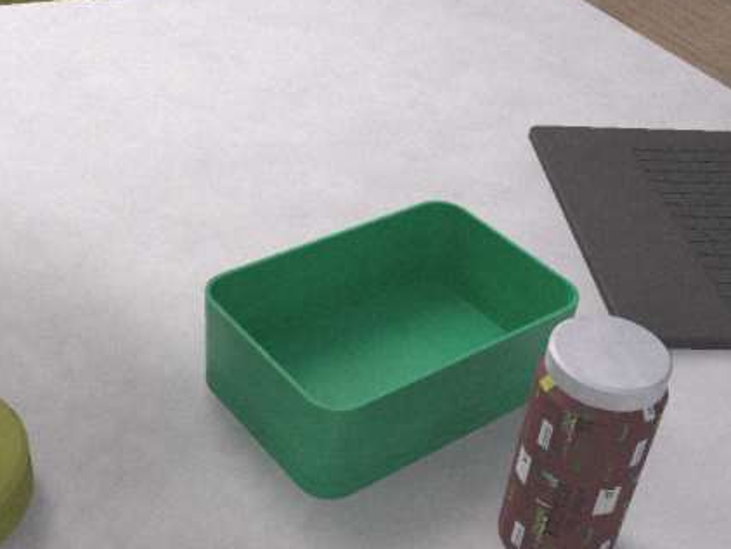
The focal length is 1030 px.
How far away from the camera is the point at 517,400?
0.685m

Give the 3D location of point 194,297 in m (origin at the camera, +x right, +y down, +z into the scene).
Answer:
(-0.126, 0.017, 0.758)

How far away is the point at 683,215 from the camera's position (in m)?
0.890

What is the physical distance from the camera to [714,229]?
87.8 cm

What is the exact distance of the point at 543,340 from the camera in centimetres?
66.4

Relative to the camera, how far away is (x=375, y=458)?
611 mm

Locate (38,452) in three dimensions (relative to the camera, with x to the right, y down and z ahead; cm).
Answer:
(-19.9, 10.9, 61.9)

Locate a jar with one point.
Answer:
(582, 444)

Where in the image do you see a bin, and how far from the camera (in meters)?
[376, 338], 0.733 meters

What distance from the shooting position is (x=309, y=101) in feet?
3.384

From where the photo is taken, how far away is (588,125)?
104.1 cm

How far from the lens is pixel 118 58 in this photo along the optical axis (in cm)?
107.4

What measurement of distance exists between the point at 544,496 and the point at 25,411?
12.96 inches
